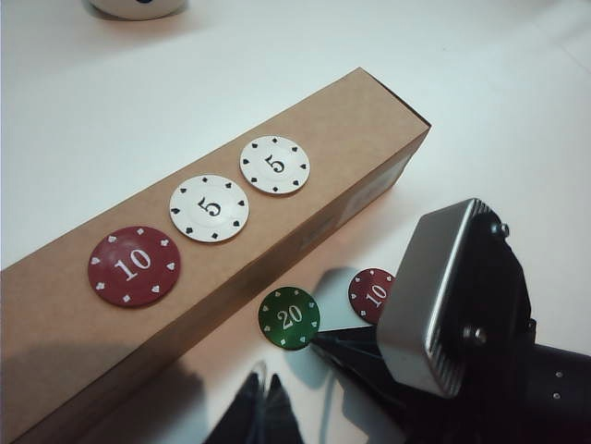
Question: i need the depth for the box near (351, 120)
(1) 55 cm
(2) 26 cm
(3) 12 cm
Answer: (2) 26 cm

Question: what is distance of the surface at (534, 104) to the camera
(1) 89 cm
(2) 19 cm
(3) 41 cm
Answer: (3) 41 cm

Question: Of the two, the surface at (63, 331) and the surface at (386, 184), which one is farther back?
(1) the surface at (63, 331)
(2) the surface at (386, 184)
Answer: (2) the surface at (386, 184)

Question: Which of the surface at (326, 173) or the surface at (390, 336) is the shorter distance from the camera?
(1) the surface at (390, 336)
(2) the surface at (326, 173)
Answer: (1) the surface at (390, 336)

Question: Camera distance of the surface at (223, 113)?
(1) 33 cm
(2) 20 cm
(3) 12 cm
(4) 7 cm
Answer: (1) 33 cm

